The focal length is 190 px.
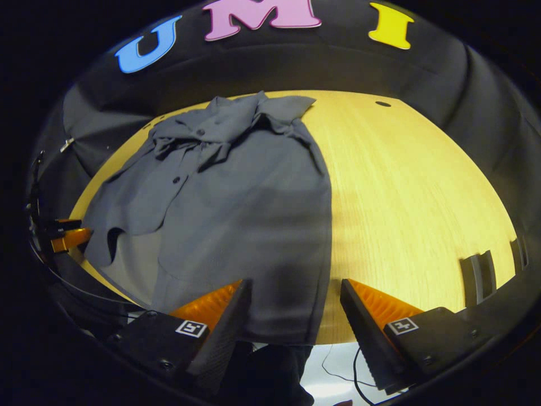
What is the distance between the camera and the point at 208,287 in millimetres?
152

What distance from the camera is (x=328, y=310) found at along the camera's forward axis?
0.401ft

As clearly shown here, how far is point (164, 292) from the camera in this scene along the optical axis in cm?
15.0

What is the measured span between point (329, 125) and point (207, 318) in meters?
0.402

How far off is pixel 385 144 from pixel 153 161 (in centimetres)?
49.4

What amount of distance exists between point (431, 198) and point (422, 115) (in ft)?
1.575

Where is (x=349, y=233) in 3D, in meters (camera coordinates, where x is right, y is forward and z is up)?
(0.080, 0.170, -0.036)

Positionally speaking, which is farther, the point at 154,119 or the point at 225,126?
the point at 154,119

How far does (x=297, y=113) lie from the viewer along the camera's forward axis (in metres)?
0.336

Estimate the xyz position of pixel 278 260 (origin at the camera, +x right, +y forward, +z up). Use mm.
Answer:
(7, 162, -61)

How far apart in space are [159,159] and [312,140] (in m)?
0.325

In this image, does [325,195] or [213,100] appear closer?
[325,195]

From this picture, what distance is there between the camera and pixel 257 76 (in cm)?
51.4

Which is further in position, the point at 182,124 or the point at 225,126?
the point at 182,124

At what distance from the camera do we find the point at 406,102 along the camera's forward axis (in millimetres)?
476

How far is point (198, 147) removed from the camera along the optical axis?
342 millimetres

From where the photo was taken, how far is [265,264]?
161mm
